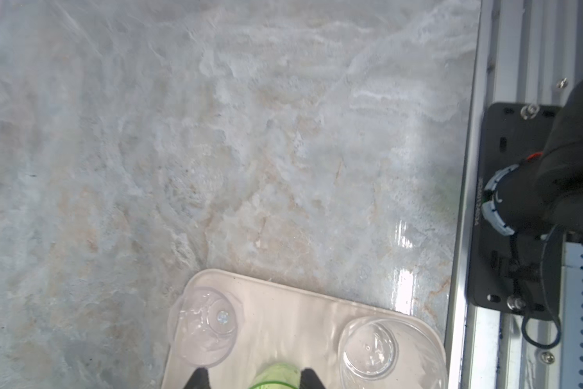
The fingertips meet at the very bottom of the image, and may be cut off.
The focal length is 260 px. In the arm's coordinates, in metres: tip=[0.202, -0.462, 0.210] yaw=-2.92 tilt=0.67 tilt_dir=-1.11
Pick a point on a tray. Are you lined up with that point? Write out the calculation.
Tray: pixel (293, 307)
Where the gripper would land if lowered vertically: (291, 314)
Gap right in the picture ≈ 0.002 m
Gap up in the picture ≈ 0.007 m
Picture right, in the arm's axes = (cos(yaw), sin(yaw)) = (cos(-2.92), sin(-2.92)) = (-0.976, -0.220)
Picture up, in the arm's axes = (-sin(yaw), cos(yaw)) = (0.220, -0.976)
Move = gap right × picture right + gap up × picture up = 0.002 × (-0.976, -0.220) + 0.007 × (0.220, -0.976) = (0.000, -0.007) m
Target = tip + move = (0.202, -0.462) + (0.000, -0.007) = (0.202, -0.469) m
Length of the move = √(0.000² + (-0.007)²) = 0.007 m
Lined up (within 0.02 m)? 0.007 < 0.02, so yes
